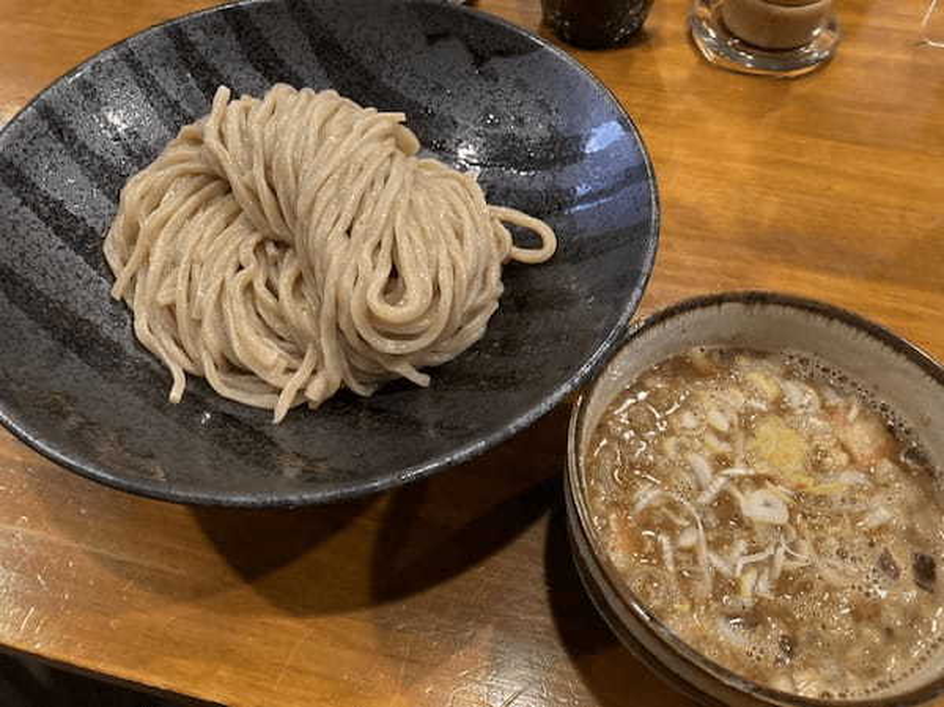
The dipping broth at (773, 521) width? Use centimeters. roughly 12.2 cm
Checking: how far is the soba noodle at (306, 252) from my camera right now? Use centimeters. roughly 47.7 cm
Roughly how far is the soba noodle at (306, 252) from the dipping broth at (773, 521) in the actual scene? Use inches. roughly 7.5 in
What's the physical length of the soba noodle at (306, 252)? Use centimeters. roughly 16.1 cm
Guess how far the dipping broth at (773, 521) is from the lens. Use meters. roughly 0.401 m
